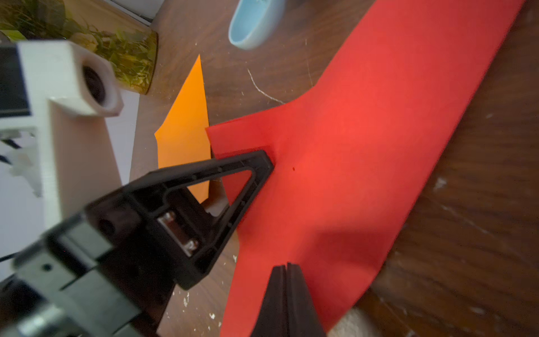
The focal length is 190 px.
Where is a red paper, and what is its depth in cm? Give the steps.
Location: (354, 143)
Opposite edges: (266, 110), (419, 193)
Size in the image = √((419 - 266)² + (193 - 110)²) = 174 px
True size ≈ 9.4 cm
Depth = focal length · true size / size in the image = 190 · 9.4 / 174 = 10.3 cm
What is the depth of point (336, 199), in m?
0.101
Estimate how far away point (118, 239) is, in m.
0.082
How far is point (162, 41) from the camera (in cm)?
41.9
